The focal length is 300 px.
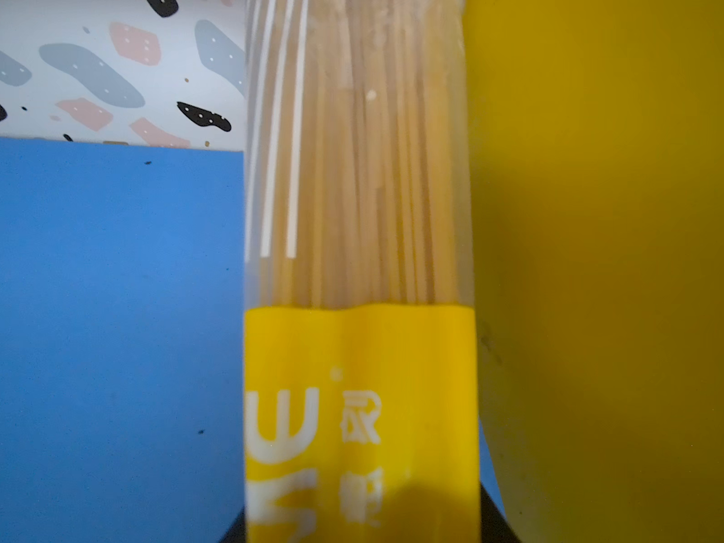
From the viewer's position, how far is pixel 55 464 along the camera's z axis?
0.102 m

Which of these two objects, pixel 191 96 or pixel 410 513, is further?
pixel 191 96

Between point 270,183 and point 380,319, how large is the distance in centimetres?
3.7

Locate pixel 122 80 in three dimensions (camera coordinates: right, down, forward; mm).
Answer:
(-195, -146, 265)

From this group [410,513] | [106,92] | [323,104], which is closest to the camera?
[410,513]

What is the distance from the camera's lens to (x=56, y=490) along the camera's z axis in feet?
0.323

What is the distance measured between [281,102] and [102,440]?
0.120 m

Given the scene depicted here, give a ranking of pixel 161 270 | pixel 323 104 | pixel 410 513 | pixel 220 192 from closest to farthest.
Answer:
pixel 410 513 < pixel 323 104 < pixel 161 270 < pixel 220 192

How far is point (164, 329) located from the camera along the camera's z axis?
0.418 ft

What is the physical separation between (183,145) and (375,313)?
0.333m

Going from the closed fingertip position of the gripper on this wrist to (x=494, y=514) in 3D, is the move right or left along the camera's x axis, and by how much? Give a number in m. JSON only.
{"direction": "right", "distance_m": 0.023}

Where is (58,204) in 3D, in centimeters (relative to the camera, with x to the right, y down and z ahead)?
(-14.2, -2.9, 15.0)

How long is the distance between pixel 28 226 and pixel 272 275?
15.3 cm

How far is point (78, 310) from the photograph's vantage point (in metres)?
0.127

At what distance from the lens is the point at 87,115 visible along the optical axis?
28.3 centimetres

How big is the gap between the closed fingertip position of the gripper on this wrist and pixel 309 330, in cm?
5.6

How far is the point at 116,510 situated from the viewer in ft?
0.319

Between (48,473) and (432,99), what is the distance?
0.156 meters

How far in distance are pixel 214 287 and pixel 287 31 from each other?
10.0cm

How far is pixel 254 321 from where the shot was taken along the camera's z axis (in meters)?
0.061

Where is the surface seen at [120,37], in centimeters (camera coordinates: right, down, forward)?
(-17.9, -16.2, 24.1)

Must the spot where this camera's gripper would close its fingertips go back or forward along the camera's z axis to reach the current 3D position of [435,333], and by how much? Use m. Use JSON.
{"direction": "back", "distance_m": 0.033}

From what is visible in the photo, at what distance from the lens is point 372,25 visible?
0.250ft

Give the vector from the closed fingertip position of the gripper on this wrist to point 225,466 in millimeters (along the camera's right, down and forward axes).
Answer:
(-51, 9, 14)

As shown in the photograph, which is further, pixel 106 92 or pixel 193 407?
pixel 106 92

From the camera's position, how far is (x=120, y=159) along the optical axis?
0.168 m

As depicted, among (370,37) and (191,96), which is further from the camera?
(191,96)
